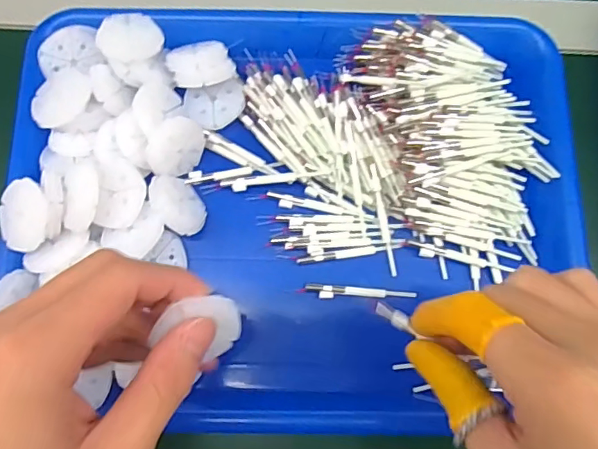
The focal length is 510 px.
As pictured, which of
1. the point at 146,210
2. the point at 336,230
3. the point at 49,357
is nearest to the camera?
the point at 49,357

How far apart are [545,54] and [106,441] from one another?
1.069 feet

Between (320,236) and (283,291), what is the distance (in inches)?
1.55

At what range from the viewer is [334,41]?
332mm

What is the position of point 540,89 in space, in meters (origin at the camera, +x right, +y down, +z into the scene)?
(0.152, -0.085, 0.331)

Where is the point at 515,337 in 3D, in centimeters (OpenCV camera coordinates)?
(7.7, 4.0, 18.5)

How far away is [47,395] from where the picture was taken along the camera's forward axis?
166mm

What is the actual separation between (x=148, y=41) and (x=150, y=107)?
44 millimetres

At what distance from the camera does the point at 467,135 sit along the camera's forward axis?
312mm

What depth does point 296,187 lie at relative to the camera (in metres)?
0.32

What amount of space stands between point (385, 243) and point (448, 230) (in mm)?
38

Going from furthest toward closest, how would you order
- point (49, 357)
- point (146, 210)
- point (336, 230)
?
point (336, 230)
point (146, 210)
point (49, 357)

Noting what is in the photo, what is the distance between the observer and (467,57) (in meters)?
0.33

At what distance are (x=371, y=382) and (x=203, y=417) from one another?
0.09m

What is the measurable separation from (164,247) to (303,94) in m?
0.13

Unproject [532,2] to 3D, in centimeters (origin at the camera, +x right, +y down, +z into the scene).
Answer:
(17.2, -16.4, 38.7)

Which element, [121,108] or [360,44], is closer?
[121,108]

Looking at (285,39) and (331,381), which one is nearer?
(331,381)

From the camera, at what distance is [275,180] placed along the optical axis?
0.31 metres

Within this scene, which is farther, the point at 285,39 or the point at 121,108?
the point at 285,39

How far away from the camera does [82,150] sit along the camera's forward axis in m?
0.29

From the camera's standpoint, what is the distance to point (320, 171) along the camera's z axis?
0.31 m

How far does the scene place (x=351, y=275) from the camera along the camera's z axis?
31.0 centimetres
